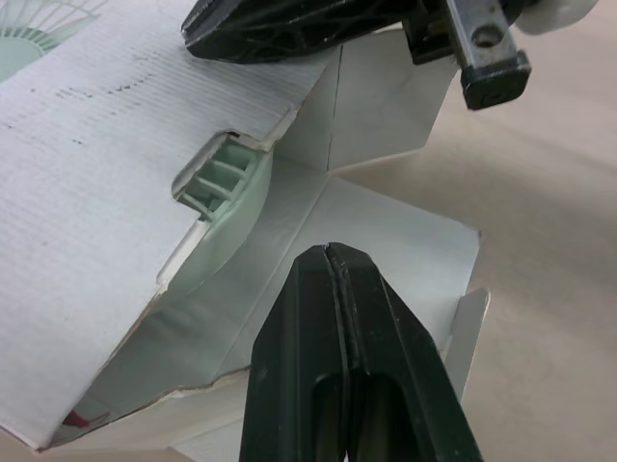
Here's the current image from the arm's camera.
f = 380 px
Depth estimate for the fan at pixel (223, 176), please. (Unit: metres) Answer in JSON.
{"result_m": 0.11}
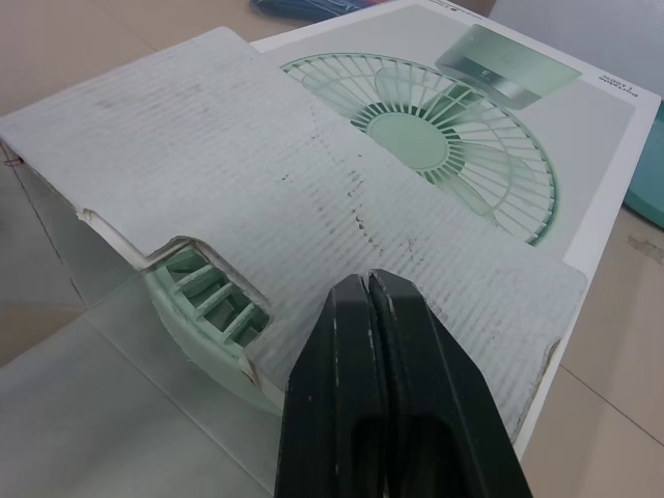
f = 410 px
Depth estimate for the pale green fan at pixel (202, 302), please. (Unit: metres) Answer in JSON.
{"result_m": 0.10}
